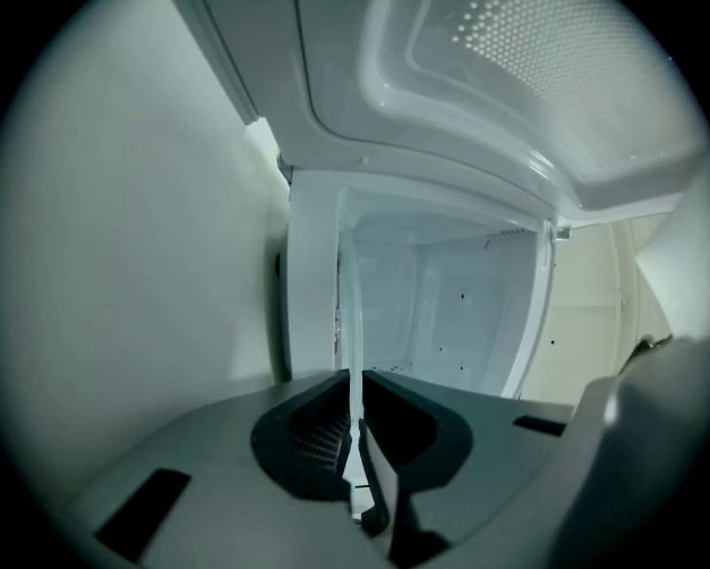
Q: What's the distance from my viewpoint to the point at [410, 154]?
A: 64 mm
Q: Tell me the distance from the viewpoint to the point at [304, 362].
A: 99 mm
Q: the point at [375, 359] or the point at [454, 286] nearer to camera
A: the point at [454, 286]
Q: What is the depth value of the point at [206, 270]?
A: 57 mm
Q: From this vantage point, how far off is the point at [371, 293]?
A: 364 mm
Q: How far are the point at [410, 154] and the point at [454, 286] from each other?
A: 245 mm
